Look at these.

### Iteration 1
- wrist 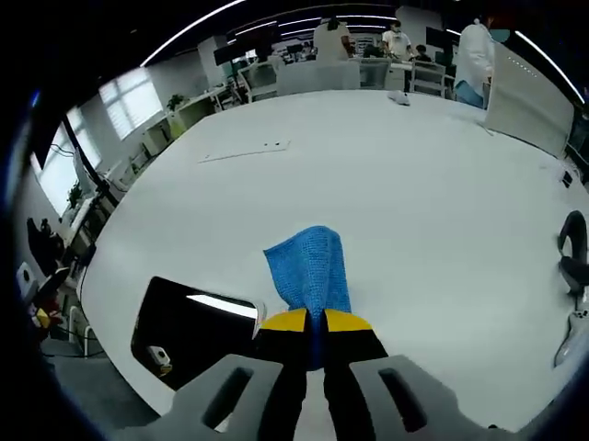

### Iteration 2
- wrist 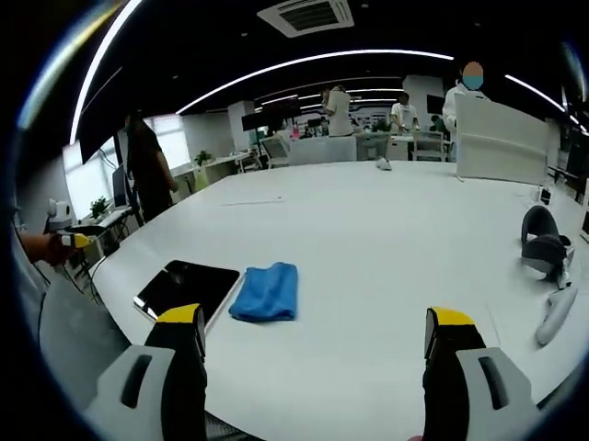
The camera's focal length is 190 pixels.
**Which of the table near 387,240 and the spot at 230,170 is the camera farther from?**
spot at 230,170

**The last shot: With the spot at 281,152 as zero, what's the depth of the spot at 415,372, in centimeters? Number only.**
-200.8

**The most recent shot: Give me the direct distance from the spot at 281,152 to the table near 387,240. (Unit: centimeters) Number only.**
203.0

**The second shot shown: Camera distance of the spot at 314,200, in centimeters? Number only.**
60.4

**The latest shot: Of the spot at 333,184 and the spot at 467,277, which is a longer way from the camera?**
spot at 333,184

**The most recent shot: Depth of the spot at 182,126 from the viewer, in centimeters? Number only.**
434.5

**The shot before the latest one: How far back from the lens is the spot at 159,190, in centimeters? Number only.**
45.3

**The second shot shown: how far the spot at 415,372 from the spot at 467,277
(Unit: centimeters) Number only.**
18.8

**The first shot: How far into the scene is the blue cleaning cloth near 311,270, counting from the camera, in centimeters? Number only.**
11.8

